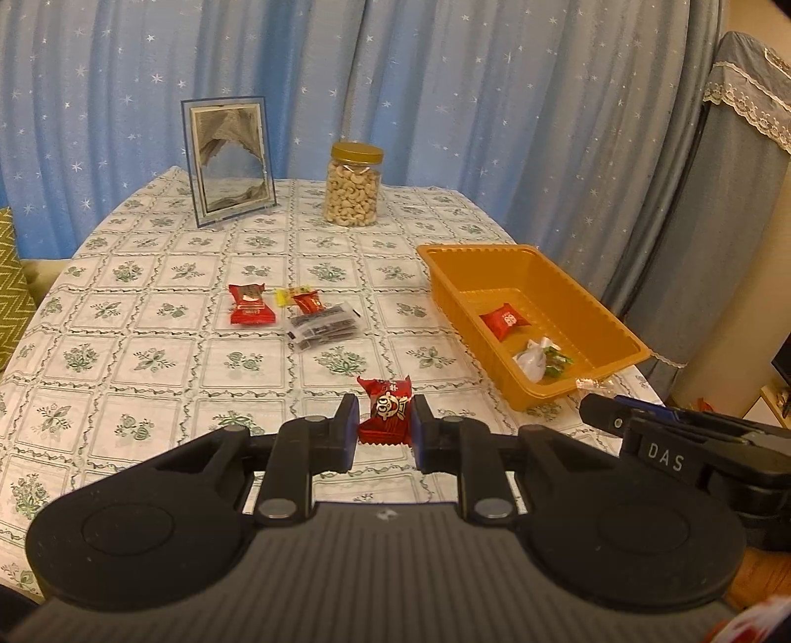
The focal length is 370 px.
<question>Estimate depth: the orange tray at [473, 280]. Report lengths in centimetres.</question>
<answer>52.7 centimetres.</answer>
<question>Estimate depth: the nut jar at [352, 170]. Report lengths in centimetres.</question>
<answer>60.2 centimetres.</answer>
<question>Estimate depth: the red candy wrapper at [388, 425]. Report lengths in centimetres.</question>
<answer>13.5 centimetres.</answer>
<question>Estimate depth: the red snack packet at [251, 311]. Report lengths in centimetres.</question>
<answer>39.3 centimetres.</answer>
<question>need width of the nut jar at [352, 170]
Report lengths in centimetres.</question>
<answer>9.3 centimetres.</answer>
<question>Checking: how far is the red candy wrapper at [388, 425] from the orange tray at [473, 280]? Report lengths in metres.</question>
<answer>0.421 metres.</answer>
